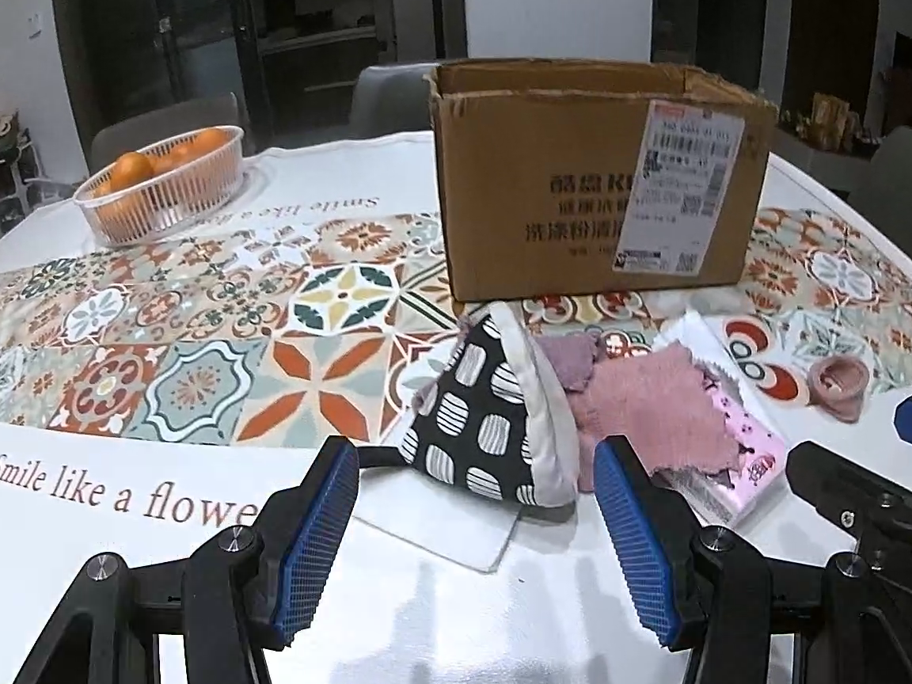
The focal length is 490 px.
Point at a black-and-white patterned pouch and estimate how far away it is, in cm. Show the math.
Location: (492, 427)
Edges: (478, 494), (536, 344)
Size in pixels = sqrt((536 - 478)^2 + (494 - 344)^2) = 161 px
Actual size: about 6.9 cm
Distance from the camera = focal length * actual size / size in pixels = 490 * 6.9 / 161 = 21.0 cm
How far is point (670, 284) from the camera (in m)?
0.347
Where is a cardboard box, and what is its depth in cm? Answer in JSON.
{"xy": [536, 141], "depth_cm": 27.2}
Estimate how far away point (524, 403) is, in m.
0.193
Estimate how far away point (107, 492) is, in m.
0.218
